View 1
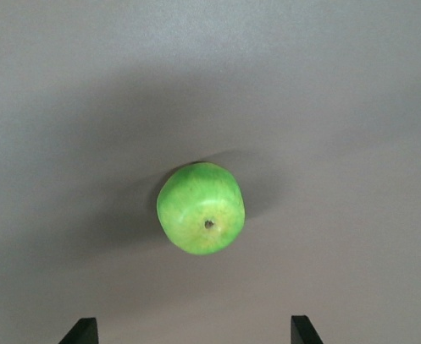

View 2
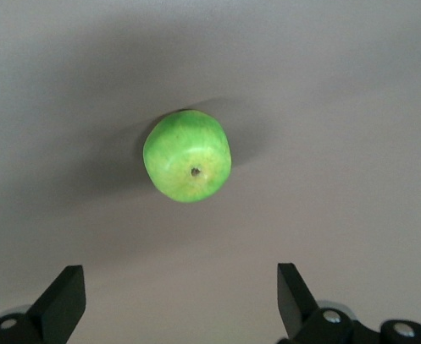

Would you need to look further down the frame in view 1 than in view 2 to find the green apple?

Yes

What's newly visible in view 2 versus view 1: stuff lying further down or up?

Down

